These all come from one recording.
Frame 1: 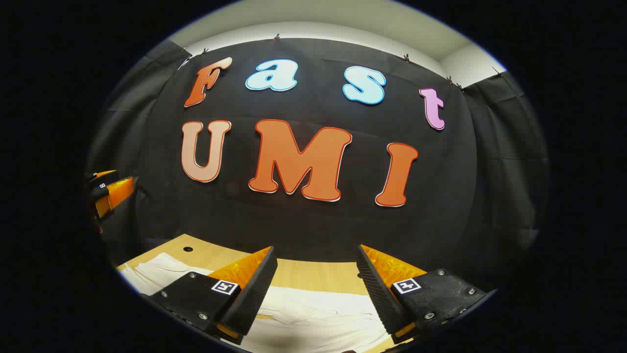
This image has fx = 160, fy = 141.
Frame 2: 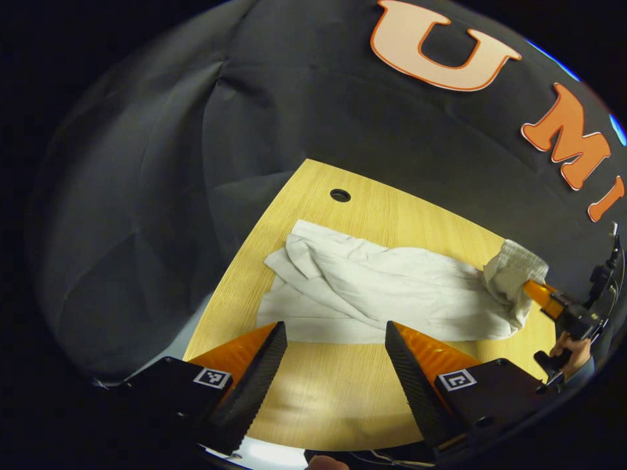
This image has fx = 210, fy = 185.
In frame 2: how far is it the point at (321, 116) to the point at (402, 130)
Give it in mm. 208 mm
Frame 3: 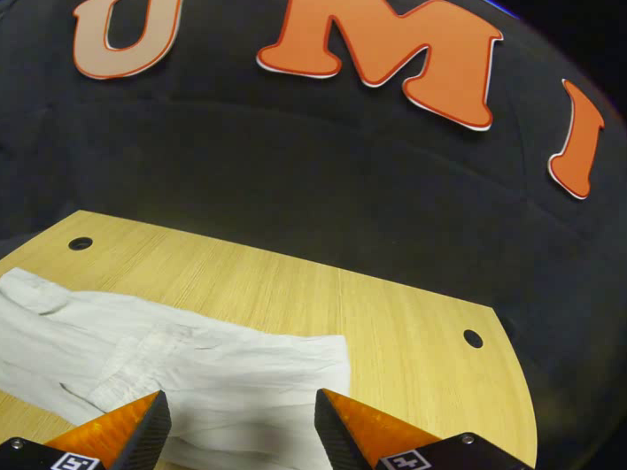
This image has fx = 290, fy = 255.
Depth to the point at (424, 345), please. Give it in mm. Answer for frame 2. 99 mm
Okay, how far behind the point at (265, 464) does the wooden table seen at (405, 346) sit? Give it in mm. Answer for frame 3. 254 mm
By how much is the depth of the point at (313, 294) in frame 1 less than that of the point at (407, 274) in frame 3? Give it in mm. 175 mm
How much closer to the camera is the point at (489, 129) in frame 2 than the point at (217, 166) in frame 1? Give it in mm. 253 mm
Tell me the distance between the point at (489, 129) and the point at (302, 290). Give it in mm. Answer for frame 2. 572 mm
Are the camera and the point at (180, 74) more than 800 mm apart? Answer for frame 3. no
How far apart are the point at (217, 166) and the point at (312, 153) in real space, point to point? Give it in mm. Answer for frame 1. 389 mm
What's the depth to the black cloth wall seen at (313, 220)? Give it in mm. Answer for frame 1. 626 mm
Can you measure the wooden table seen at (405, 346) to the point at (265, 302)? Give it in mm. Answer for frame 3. 265 mm
